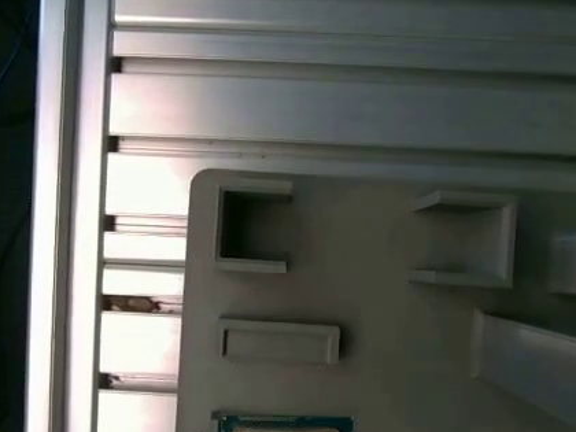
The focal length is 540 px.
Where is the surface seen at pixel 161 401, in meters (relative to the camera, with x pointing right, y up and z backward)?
(-0.064, -0.093, -0.262)

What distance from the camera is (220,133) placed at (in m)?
0.273

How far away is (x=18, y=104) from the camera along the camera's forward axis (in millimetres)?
1104

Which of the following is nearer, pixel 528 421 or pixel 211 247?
pixel 211 247

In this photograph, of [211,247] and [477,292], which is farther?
[477,292]

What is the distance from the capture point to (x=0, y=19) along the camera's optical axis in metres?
1.114

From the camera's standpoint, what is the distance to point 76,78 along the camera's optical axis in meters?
0.273

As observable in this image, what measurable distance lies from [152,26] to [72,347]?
167 millimetres

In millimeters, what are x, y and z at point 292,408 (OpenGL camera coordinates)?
(2, -93, -257)

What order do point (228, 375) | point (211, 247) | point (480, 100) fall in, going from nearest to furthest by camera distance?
point (211, 247), point (228, 375), point (480, 100)

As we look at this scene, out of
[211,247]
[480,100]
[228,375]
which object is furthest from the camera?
[480,100]

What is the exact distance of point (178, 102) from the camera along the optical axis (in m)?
0.273

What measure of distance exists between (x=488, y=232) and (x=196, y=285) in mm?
135

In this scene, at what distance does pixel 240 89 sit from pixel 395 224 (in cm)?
10.1

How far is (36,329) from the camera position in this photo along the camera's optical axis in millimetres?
260

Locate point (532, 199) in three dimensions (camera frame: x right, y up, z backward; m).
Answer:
(0.118, 0.008, -0.272)

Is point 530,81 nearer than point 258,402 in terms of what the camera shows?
No

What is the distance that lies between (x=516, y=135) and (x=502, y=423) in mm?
142

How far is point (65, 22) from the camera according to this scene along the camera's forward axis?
271 millimetres

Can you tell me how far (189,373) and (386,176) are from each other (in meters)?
0.137

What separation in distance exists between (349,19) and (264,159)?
0.267 feet

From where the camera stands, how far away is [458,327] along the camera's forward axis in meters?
0.265

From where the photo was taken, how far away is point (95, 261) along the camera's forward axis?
0.266 meters
